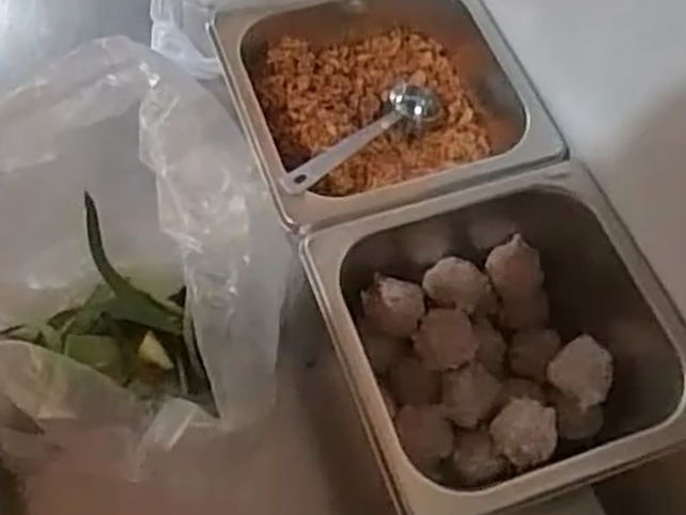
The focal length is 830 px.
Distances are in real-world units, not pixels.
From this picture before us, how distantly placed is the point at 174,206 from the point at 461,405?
19.6 cm

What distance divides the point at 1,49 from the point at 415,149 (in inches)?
13.93

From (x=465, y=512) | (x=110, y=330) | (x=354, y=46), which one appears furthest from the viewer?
(x=354, y=46)

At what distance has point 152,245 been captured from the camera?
0.518m

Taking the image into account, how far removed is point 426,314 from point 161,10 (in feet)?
0.925

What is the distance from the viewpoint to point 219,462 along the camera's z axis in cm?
56.9

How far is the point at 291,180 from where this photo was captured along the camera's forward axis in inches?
17.79

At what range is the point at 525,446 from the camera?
0.453 m

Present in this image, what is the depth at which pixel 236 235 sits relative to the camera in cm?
40.2

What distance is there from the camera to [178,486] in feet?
1.867

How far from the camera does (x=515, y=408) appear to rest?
0.465 metres

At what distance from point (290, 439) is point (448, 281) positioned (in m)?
0.161

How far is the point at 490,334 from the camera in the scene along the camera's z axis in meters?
0.502

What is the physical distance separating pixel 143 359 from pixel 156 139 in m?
0.136

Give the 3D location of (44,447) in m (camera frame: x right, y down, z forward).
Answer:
(-0.159, 0.100, 0.442)

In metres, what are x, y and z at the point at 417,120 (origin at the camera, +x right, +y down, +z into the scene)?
(0.048, -0.091, 0.546)

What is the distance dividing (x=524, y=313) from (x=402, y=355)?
0.263 ft

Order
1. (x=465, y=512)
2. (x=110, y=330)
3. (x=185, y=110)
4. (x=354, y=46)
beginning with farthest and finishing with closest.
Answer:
(x=354, y=46) → (x=110, y=330) → (x=185, y=110) → (x=465, y=512)

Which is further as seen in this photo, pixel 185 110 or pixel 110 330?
pixel 110 330

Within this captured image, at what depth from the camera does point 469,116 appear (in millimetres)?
541

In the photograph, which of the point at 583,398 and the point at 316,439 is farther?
the point at 316,439

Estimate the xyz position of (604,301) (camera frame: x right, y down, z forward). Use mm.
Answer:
(153, 25, 504)

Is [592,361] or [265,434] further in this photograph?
[265,434]
